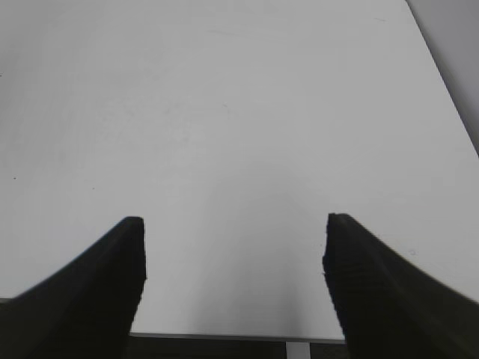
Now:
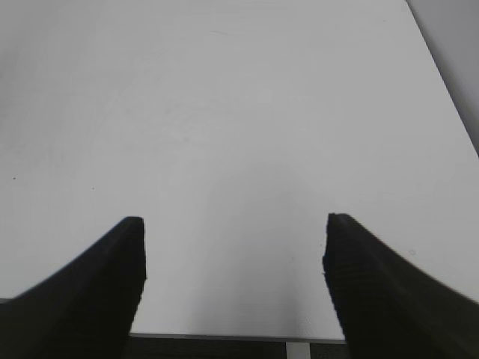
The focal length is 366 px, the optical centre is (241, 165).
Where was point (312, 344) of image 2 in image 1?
[312, 344]
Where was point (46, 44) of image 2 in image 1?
[46, 44]
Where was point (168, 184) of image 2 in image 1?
[169, 184]
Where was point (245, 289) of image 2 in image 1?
[246, 289]
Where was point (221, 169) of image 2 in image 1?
[222, 169]
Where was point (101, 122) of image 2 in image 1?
[101, 122]
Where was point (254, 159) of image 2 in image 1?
[255, 159]
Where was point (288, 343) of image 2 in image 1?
[288, 343]
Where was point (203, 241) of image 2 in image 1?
[203, 242]
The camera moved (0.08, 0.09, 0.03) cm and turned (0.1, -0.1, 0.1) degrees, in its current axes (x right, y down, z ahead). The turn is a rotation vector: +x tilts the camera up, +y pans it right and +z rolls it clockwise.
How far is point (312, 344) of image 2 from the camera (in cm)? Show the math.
In image 1: (312, 344)
Lens distortion: small
Without the rotation = (312, 344) rotated by (-0.1, 0.1, -0.1) degrees = (313, 345)
Parallax in x = 313 - 312 = 1 px, too small to triangulate
Depth ≈ 32.3 cm
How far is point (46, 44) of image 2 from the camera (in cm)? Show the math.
In image 1: (46, 44)
Lens distortion: small
Without the rotation = (46, 44) rotated by (-0.1, 0.1, -0.1) degrees = (47, 45)
Parallax in x = 47 - 46 = 1 px, too small to triangulate
Depth ≈ 53.3 cm
